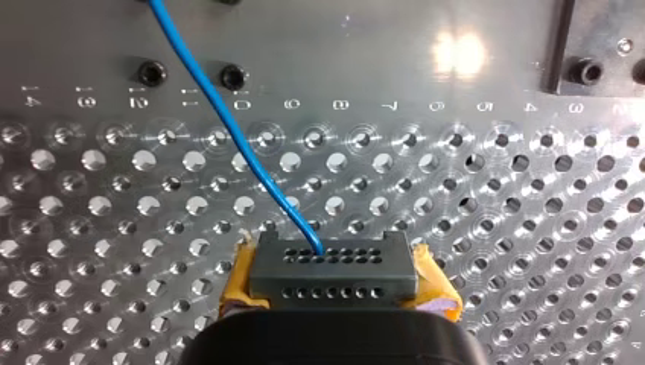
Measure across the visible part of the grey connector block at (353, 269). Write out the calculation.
Physical size ≈ 4.0 cm
Endpoints: (250, 269), (413, 269)
Size in pixels = 413 - 250 = 163 px
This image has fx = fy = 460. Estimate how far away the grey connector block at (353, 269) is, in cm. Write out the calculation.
Distance from the camera = focal length * physical size / size in pixels = 460 * 4.0 / 163 = 11.3 cm
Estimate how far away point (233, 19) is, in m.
0.17
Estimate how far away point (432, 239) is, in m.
0.21
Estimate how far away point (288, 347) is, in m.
0.07
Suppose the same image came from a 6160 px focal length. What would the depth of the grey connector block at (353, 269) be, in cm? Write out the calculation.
Distance from the camera = focal length * physical size / size in pixels = 6160 * 4.0 / 163 = 151.2 cm
